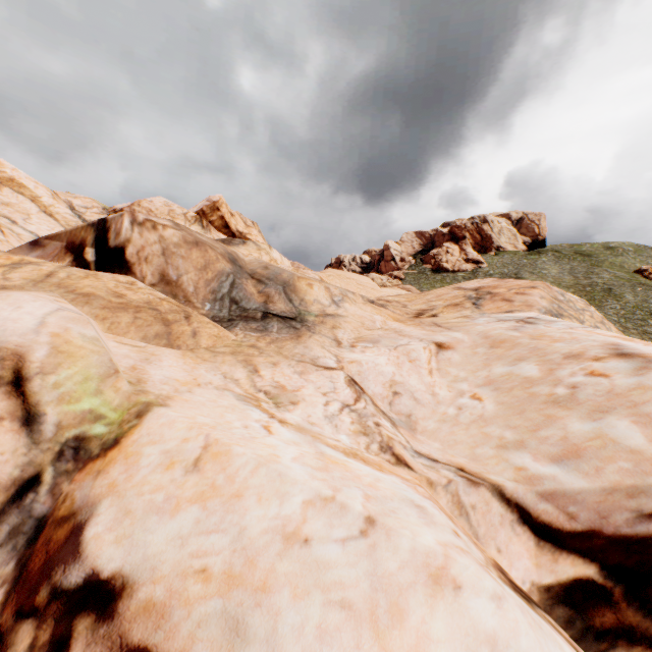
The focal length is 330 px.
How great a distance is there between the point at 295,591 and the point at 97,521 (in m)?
2.43

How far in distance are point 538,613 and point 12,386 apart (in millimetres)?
6678

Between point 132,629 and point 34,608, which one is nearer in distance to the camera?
point 132,629

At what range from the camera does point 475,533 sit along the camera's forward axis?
16.3ft

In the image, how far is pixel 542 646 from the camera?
265cm

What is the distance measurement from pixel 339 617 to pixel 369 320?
10736 millimetres

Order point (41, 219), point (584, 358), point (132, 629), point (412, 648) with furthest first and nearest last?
point (41, 219) > point (584, 358) > point (132, 629) > point (412, 648)

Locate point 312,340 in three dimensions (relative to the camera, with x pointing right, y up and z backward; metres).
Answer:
(-0.42, -0.45, -9.88)

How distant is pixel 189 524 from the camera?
3.46m

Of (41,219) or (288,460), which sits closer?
(288,460)

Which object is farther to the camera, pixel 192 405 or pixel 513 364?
pixel 513 364

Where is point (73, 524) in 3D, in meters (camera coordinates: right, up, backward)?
(-2.84, -2.23, -3.67)

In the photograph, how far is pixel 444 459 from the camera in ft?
20.2

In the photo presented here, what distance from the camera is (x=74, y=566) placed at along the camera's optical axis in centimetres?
328

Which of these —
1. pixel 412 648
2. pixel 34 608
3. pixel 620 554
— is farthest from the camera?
pixel 620 554

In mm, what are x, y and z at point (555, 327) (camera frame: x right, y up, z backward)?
(7074, -47, -10039)

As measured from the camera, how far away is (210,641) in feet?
8.70

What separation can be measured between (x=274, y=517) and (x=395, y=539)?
1.23 m

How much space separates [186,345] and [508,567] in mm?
8119

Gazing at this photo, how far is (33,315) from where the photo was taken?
5.22m

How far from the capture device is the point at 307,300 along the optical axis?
12734 mm

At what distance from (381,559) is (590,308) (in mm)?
15583

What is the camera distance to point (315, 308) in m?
12.6
